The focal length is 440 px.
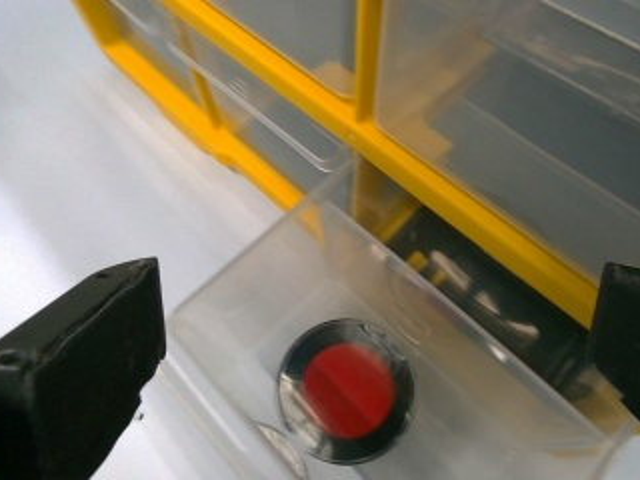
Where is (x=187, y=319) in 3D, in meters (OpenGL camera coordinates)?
(-0.042, -0.025, -0.139)

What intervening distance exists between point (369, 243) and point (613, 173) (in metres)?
0.08

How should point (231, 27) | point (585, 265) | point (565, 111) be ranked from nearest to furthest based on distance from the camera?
point (565, 111) < point (585, 265) < point (231, 27)

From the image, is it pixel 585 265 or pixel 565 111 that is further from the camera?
pixel 585 265

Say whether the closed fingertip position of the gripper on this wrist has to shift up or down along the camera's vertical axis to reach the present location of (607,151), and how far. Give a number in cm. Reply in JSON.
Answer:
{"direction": "up", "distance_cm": 2.6}

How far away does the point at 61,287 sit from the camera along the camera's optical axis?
0.849ft

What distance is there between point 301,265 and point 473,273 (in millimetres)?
93

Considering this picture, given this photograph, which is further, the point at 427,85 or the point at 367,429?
the point at 367,429

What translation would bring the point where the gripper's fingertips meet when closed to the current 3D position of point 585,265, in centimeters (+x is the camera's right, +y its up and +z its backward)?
(6.1, 0.0, -0.5)

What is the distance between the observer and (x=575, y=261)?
11.9 centimetres

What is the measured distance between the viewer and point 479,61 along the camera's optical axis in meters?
0.10

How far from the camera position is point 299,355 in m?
0.20

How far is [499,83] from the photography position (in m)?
0.10

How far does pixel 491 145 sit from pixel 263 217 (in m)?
0.18

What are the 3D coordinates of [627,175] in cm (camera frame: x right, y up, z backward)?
(6.7, 1.4, -9.3)

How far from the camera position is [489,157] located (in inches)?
4.70

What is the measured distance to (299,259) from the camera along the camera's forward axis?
0.19 meters

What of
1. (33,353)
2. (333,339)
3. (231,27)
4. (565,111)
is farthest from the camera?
(333,339)

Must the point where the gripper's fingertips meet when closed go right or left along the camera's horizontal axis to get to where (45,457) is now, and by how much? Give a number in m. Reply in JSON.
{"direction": "left", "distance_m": 0.047}

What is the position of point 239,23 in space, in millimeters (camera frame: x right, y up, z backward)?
(-32, 87, -175)

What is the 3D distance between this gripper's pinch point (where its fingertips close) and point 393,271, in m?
0.04

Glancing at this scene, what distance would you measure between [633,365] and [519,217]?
5.8cm

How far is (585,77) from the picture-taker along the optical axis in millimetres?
86

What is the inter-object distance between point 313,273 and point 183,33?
13.0 cm

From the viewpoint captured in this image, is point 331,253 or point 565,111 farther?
point 331,253

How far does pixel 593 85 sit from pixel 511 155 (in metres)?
0.03

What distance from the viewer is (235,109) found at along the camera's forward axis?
243 mm
